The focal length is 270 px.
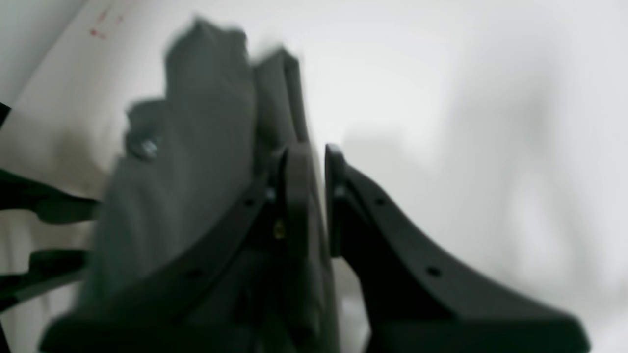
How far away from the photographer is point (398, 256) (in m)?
0.06

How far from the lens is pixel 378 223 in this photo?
72mm

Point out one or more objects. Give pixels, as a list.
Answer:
- T-shirt (196, 147)

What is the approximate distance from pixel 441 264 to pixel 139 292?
6.3cm

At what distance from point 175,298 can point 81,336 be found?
0.01 m

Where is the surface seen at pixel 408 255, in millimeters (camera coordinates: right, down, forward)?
(22, 18, 62)

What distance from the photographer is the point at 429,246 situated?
6.5 cm

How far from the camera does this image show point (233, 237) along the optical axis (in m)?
0.07

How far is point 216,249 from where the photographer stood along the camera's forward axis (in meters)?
0.07

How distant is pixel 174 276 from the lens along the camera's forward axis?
57 millimetres

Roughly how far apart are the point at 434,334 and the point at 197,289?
0.04m

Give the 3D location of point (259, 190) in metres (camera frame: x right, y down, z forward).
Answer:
(-0.018, 0.005, 0.089)

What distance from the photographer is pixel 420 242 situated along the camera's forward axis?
6.6cm

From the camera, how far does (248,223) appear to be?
0.244ft

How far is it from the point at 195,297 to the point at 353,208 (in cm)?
5.0
